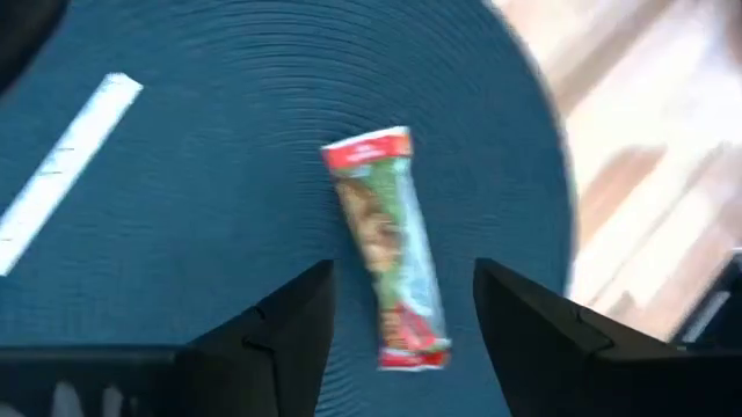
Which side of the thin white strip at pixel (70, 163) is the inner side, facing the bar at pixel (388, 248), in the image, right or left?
right
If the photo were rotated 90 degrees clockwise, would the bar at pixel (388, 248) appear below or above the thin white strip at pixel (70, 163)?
below
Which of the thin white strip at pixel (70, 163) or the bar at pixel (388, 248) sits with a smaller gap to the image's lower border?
the bar
